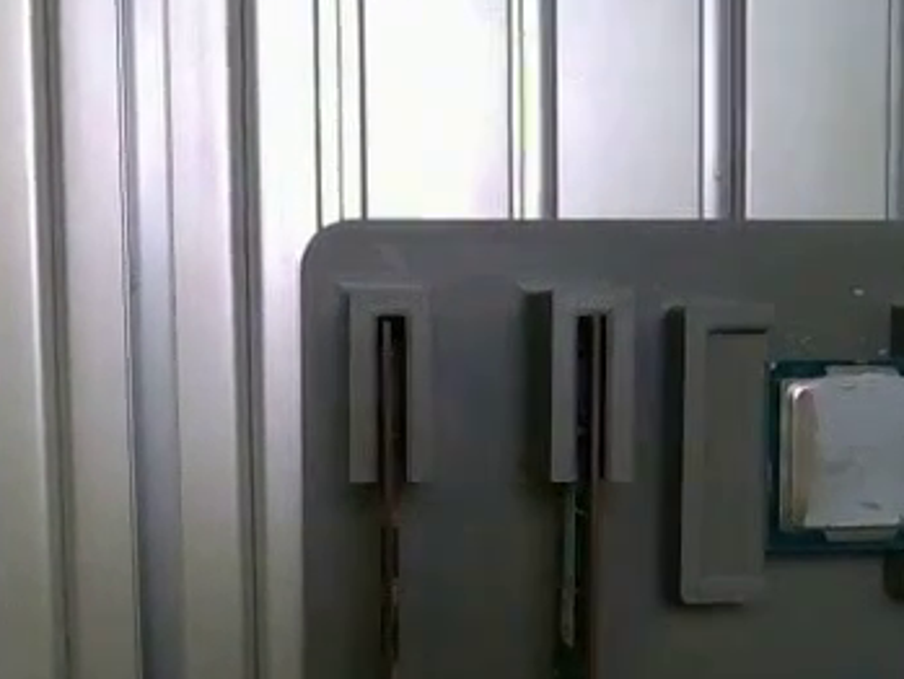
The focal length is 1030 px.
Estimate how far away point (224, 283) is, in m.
0.210
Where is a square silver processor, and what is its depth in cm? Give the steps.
Location: (861, 436)
Endpoints: (862, 366), (862, 540)
Apparent size = 540 - 366 = 174 px
Real size ≈ 3.3 cm
Distance from the camera = focal length × real size / apparent size = 1030 × 3.3 / 174 = 19.5 cm
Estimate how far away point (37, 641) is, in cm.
21.4
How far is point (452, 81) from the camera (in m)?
0.208
